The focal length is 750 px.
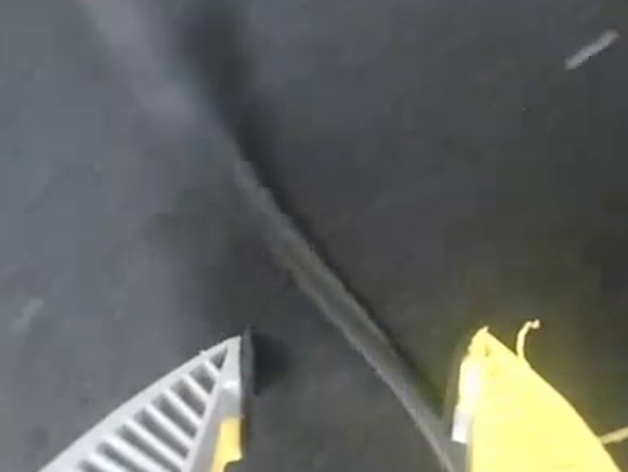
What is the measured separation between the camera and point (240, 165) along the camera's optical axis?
10.3 cm

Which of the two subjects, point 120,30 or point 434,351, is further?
point 434,351

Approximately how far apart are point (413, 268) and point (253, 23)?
42 millimetres

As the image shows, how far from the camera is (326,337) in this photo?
115 millimetres

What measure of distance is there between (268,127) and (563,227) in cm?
4.5

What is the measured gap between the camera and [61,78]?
9.7 cm

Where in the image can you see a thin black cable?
(306,268)

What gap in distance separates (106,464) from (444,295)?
2.10 inches

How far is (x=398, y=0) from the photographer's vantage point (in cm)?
9.4

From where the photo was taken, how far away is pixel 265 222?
4.21 inches

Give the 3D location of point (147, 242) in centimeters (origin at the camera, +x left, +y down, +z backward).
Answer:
(2.4, 0.1, -10.7)

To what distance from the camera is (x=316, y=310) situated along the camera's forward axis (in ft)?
0.370

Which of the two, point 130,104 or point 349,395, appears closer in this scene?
point 130,104

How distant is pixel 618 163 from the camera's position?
0.342ft

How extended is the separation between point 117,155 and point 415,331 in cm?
5.1

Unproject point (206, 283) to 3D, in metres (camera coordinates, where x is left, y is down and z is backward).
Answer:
(0.016, 0.007, -0.110)

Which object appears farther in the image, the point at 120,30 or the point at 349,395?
the point at 349,395

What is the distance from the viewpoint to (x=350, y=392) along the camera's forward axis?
0.119 meters
